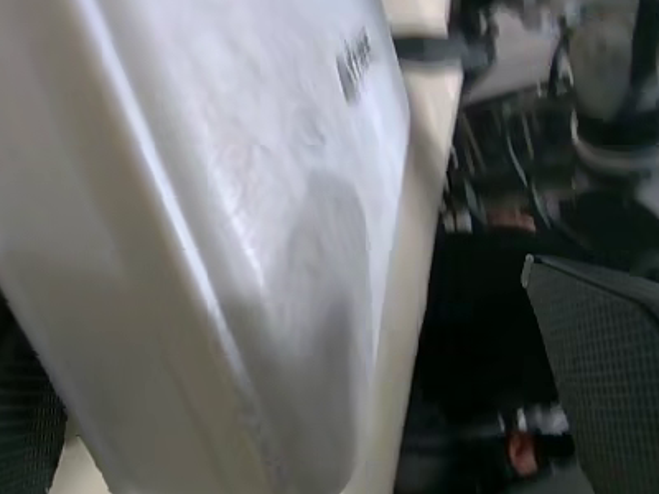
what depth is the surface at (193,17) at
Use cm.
6.8cm

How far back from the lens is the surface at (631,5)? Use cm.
24.9cm

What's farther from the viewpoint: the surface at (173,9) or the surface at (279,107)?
the surface at (279,107)

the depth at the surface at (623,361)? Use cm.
8.0cm

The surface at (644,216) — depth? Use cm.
41.8cm

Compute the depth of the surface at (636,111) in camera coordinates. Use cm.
36.7cm

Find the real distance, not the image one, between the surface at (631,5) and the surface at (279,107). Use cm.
21.4cm

